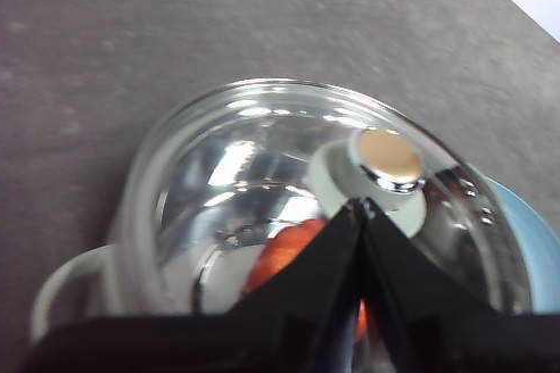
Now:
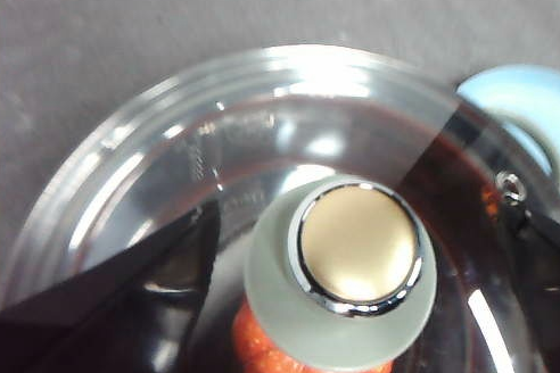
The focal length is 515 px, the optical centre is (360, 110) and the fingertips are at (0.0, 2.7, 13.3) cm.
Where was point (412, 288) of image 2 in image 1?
[419, 188]
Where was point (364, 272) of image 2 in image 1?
[393, 173]
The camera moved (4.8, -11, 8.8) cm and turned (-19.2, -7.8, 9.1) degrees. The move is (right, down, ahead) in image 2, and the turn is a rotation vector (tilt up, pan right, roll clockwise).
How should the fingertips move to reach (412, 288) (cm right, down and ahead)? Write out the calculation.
Same point in image 1: (419, 188)
Lens distortion: small
Without the rotation = (419, 188) rotated by (19.2, 7.8, -9.1) degrees = (491, -3)
Shift in y = -3 - 288 = -291 px
Pixels from centre = -3 - 110 = -113 px
Depth = (focal length * move down - pixels from centre * move ahead) / shift = (515 * (-11) - (-113) * 8.8) / (-291) = (-5665 - (-994.4)) / (-291) = -4670.6 / (-291) = 16.1 cm
Right of the camera = (x - centre x) * depth / focal length = (412 - 360) * 16.1 / 515 = 1.6 cm
Down from the camera = (y - centre y) * depth / focal length = (288 - 110) * 16.1 / 515 = 5.6 cm
From the fingertips = (right, down, depth) - fingertips = (1.6, 5.6, 16.1) - (0.0, 2.7, 13.3) = (1.6, 2.9, 2.8) cm
Would the fingertips close on that exact spot? no
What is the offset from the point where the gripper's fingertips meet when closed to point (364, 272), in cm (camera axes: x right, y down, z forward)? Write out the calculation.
Same point in image 1: (393, 173)
Lens distortion: small
Without the rotation = (393, 173) rotated by (19.2, 7.8, -9.1) degrees = (462, -14)
Shift in y = -14 - 272 = -286 px
Pixels from centre = -14 - 110 = -124 px
Depth = (focal length * move down - pixels from centre * move ahead) / shift = (515 * (-11) - (-124) * 8.8) / (-286) = (-5665 - (-1091.2)) / (-286) = -4573.8 / (-286) = 16.0 cm
Right of the camera = (x - centre x) * depth / focal length = (364 - 360) * 16.0 / 515 = 0.1 cm
Down from the camera = (y - centre y) * depth / focal length = (272 - 110) * 16.0 / 515 = 5.0 cm
From the fingertips = (right, down, depth) - fingertips = (0.1, 5.0, 16.0) - (0.0, 2.7, 13.3) = (0.1, 2.3, 2.7) cm
Would the fingertips close on that exact spot? no
